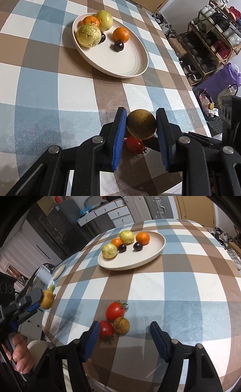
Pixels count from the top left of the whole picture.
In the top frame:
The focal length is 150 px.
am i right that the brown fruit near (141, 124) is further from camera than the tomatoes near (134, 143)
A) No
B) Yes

A

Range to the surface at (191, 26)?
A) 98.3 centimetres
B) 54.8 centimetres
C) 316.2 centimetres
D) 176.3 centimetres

D

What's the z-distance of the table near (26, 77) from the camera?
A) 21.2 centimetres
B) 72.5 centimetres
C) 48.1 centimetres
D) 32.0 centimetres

A

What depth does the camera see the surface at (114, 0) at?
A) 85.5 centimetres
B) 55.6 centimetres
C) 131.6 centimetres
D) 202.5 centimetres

B

